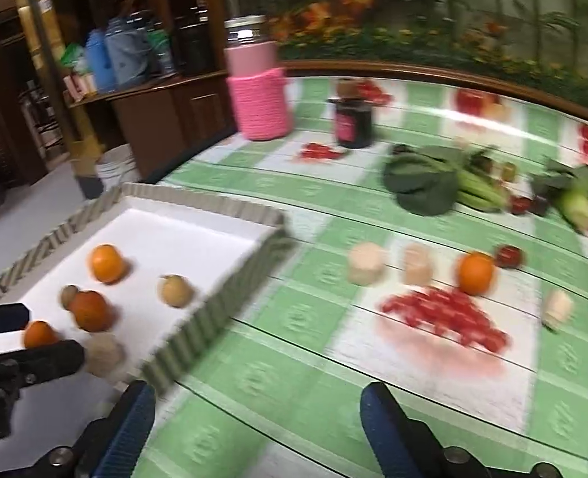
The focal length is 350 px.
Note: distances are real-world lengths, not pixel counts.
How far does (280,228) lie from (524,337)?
0.639 feet

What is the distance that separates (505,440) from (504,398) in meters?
0.03

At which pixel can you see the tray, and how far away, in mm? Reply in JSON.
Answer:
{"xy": [190, 224], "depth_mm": 328}

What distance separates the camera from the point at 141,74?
4.520 feet

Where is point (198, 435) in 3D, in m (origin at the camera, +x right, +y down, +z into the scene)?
(-0.052, 0.107, 0.164)

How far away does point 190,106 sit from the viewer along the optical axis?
1.39 meters

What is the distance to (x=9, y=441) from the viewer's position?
148 millimetres

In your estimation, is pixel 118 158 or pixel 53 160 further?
pixel 53 160

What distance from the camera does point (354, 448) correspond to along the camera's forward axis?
154mm

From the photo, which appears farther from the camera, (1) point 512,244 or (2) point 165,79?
(2) point 165,79

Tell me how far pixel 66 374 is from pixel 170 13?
1629 millimetres

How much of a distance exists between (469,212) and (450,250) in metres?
0.07

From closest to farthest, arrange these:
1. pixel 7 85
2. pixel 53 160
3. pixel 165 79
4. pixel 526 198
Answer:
1. pixel 526 198
2. pixel 165 79
3. pixel 7 85
4. pixel 53 160

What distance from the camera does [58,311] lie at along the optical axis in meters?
0.25

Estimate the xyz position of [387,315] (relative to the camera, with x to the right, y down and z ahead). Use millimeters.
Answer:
(63, 50, 225)

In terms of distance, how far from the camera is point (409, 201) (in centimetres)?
32.7

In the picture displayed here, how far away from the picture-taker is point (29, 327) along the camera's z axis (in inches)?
8.00

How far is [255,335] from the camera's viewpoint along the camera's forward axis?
8.68 inches
